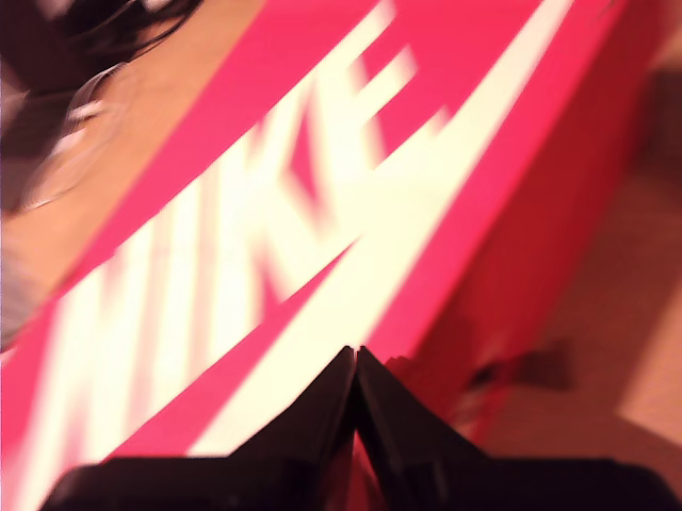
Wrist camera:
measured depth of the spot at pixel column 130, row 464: 57 millimetres
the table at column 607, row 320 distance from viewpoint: 221 millimetres
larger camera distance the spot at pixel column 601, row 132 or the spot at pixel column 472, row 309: the spot at pixel column 601, row 132
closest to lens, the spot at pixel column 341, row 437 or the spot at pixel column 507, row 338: the spot at pixel column 341, row 437
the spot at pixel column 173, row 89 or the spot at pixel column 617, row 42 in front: the spot at pixel column 617, row 42
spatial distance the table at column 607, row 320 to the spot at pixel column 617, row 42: 119 millimetres
